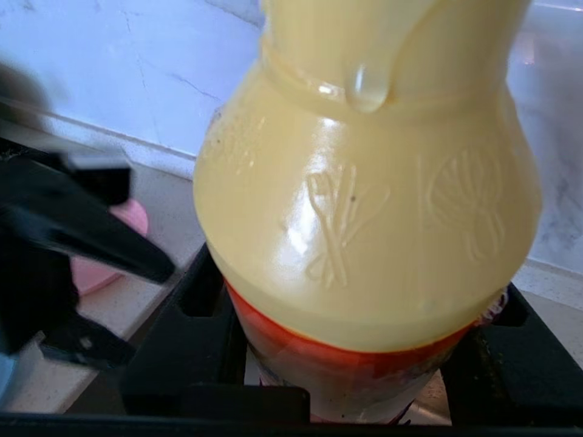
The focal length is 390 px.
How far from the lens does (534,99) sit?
0.371m

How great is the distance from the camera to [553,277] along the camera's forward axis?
0.469 meters

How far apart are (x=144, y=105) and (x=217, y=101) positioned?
168 mm

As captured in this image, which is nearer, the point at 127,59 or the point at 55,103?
the point at 127,59

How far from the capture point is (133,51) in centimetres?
60.8

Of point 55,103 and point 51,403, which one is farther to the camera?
point 55,103

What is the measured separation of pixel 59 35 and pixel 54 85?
125mm

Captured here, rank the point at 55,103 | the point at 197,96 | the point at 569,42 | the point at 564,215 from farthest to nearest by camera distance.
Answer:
the point at 55,103 → the point at 197,96 → the point at 564,215 → the point at 569,42

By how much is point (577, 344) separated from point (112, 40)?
0.766 m

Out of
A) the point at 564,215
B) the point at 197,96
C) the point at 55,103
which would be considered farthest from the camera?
the point at 55,103

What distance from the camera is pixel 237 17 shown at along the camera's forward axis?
0.483 meters

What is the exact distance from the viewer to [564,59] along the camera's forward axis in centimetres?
34.0

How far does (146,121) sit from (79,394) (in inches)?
17.60

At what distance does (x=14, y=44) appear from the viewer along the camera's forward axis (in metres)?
0.750

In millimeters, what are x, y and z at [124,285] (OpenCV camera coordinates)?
(-228, 92, 543)

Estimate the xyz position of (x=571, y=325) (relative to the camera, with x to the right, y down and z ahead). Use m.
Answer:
(0.341, 0.130, 0.459)

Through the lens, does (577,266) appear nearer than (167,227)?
Yes

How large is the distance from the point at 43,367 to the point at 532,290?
604 mm

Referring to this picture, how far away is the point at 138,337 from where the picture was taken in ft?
1.580

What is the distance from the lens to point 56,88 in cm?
77.3

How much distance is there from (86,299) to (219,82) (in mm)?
347

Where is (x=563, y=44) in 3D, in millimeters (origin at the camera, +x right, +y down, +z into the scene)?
(241, -154, 334)

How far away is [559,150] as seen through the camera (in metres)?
0.386
